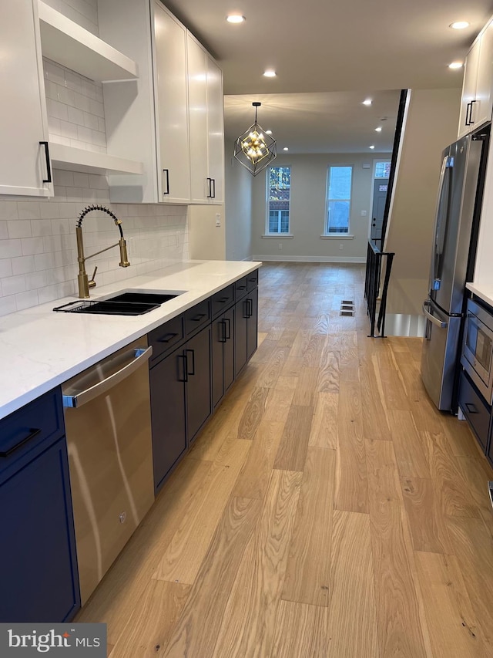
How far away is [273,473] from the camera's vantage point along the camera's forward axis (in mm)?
2523

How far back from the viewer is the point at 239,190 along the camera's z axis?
10812 millimetres

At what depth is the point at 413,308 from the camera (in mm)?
6738

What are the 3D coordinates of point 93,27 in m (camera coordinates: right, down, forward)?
(-0.81, -1.59, 2.53)

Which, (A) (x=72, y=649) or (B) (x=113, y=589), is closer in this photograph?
(A) (x=72, y=649)

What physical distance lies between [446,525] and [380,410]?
1.27 meters

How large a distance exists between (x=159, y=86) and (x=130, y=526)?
2265 millimetres

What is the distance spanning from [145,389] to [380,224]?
10625 millimetres

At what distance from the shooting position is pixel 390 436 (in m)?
2.95

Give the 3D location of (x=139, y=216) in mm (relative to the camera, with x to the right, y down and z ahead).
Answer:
(-707, -745, 3172)

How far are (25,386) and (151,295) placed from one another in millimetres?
1477

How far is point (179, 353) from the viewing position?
2262 mm

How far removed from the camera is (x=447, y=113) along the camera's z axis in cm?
486

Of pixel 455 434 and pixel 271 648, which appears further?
pixel 455 434

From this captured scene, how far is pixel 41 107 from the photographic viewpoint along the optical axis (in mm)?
1703

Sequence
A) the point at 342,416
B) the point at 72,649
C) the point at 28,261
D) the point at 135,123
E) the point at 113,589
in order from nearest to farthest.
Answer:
the point at 72,649 < the point at 113,589 < the point at 28,261 < the point at 135,123 < the point at 342,416

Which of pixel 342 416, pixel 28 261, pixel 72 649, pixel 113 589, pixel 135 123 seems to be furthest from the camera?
pixel 342 416

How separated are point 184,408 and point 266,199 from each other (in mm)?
10808

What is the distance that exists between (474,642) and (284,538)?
0.76 meters

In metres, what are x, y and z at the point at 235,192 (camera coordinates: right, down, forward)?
(-0.24, -2.97, 10.44)

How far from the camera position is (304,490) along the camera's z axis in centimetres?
237

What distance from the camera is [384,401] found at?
349 cm

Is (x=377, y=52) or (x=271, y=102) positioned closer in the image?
(x=377, y=52)
